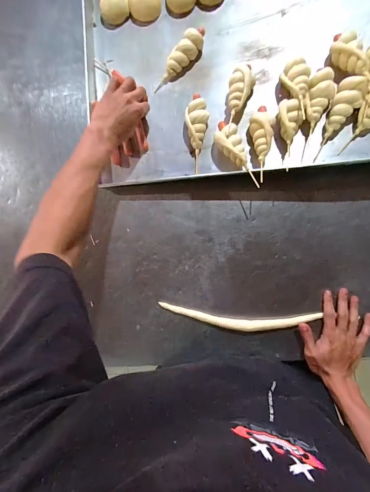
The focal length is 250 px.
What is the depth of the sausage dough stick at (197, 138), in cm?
49.6
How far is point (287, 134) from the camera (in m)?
0.448
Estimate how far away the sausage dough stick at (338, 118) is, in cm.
44.8
